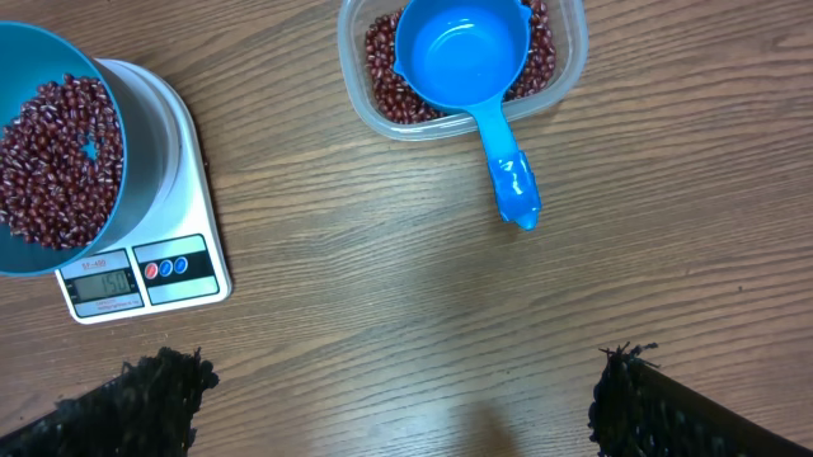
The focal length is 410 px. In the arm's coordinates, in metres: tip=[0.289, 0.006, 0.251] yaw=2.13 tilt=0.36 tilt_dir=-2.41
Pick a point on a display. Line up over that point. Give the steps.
Display: pixel (108, 284)
Spot straight below the gripper: (424, 246)
Gap right in the image ≈ -0.279 m
Gap up in the image ≈ -0.037 m
Image right, in the arm's axes = (cos(yaw), sin(yaw)) = (cos(2.13), sin(2.13)) = (-0.531, 0.848)
Image up, in the arm's axes = (-sin(yaw), cos(yaw)) = (-0.848, -0.531)
Move = gap right × image right + gap up × image up = -0.279 × (-0.531, 0.848) + (-0.037) × (-0.848, -0.531) = (0.180, -0.217) m
Target = tip + move = (0.289, 0.006) + (0.180, -0.217) = (0.469, -0.211) m
Length of the move = √(0.180² + (-0.217)²) = 0.282 m
Already lined up (within 0.02 m)? 0.282 ≥ 0.02, so no
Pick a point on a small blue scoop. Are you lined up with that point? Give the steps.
Small blue scoop: pixel (461, 37)
Spot straight below the gripper: (424, 246)
Gap right in the image ≈ 0.027 m
Gap up in the image ≈ 0.162 m
Image right, in the arm's axes = (cos(yaw), sin(yaw)) = (cos(2.13), sin(2.13)) = (-0.531, 0.848)
Image up, in the arm's axes = (-sin(yaw), cos(yaw)) = (-0.848, -0.531)
Move = gap right × image right + gap up × image up = 0.027 × (-0.531, 0.848) + 0.162 × (-0.848, -0.531) = (-0.152, -0.063) m
Target = tip + move = (0.289, 0.006) + (-0.152, -0.063) = (0.137, -0.057) m
Length of the move = √((-0.152)² + (-0.063)²) = 0.165 m
Lined up (within 0.02 m)? 0.165 ≥ 0.02, so no
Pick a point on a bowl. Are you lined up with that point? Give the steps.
Bowl: pixel (568, 74)
Spot straight below the gripper: (424, 246)
Gap right in the image ≈ 0.094 m
Gap up in the image ≈ 0.123 m
Image right, in the arm's axes = (cos(yaw), sin(yaw)) = (cos(2.13), sin(2.13)) = (-0.531, 0.848)
Image up, in the arm's axes = (-sin(yaw), cos(yaw)) = (-0.848, -0.531)
Move = gap right × image right + gap up × image up = 0.094 × (-0.531, 0.848) + 0.123 × (-0.848, -0.531) = (-0.154, 0.014) m
Target = tip + move = (0.289, 0.006) + (-0.154, 0.014) = (0.135, 0.020) m
Length of the move = √((-0.154)² + 0.014²) = 0.155 m
Lined up (within 0.02 m)? 0.155 ≥ 0.02, so no
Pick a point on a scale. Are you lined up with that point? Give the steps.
Scale: pixel (159, 273)
Spot straight below the gripper: (424, 246)
Gap right in the image ≈ -0.231 m
Gap up in the image ≈ -0.026 m
Image right, in the arm's axes = (cos(yaw), sin(yaw)) = (cos(2.13), sin(2.13)) = (-0.531, 0.848)
Image up, in the arm's axes = (-sin(yaw), cos(yaw)) = (-0.848, -0.531)
Move = gap right × image right + gap up × image up = -0.231 × (-0.531, 0.848) + (-0.026) × (-0.848, -0.531) = (0.145, -0.182) m
Target = tip + move = (0.289, 0.006) + (0.145, -0.182) = (0.434, -0.176) m
Length of the move = √(0.145² + (-0.182)²) = 0.233 m
Lined up (within 0.02 m)? 0.233 ≥ 0.02, so no
